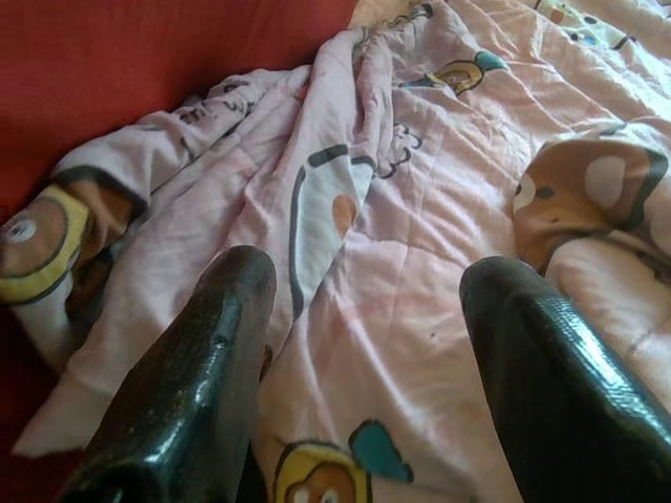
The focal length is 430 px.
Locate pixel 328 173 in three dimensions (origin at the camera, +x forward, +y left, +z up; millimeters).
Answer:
(328, 4, 59)

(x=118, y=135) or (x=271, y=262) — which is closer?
(x=271, y=262)

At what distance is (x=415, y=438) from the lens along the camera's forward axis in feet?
0.881

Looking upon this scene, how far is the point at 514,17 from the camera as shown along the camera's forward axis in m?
0.727

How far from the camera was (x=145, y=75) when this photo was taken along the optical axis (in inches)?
10.48

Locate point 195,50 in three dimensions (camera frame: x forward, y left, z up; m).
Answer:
(0.312, 0.102, 0.147)

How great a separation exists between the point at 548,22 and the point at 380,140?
1.659 ft

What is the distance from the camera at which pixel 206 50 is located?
0.324 meters

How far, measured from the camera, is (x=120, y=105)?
25.7cm

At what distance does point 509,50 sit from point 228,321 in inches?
28.29

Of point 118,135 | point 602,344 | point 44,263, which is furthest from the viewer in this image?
point 118,135

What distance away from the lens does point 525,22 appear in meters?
0.709

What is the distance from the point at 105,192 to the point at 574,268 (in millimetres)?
309

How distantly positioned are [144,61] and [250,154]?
8.7 centimetres

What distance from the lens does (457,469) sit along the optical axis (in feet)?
0.867

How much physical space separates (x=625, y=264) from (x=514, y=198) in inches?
4.59

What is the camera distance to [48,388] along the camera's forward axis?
0.240 meters

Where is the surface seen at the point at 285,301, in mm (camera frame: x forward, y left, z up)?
(273, 31, -33)

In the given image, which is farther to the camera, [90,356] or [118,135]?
[118,135]

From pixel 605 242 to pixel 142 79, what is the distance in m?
0.338

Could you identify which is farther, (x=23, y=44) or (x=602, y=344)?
(x=23, y=44)

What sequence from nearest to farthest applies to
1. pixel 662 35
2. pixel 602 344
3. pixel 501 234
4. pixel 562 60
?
pixel 602 344, pixel 501 234, pixel 562 60, pixel 662 35

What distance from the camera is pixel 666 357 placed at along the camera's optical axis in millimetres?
230
